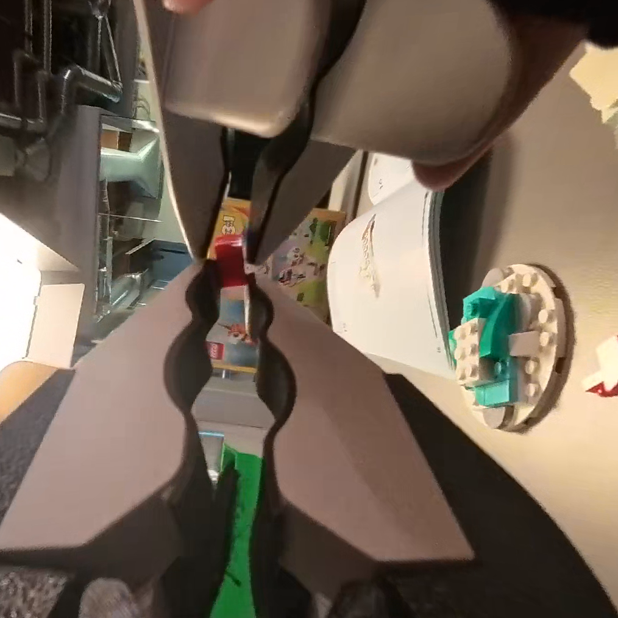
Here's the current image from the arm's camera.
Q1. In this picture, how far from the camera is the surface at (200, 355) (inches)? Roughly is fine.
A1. 4 in.

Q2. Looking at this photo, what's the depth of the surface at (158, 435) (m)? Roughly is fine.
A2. 0.08 m.

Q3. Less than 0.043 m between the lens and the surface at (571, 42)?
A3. No.

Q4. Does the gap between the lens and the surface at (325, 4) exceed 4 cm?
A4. Yes.

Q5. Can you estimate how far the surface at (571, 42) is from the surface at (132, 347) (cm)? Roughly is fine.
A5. 9 cm.

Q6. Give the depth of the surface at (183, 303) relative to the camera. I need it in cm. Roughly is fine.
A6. 11 cm.

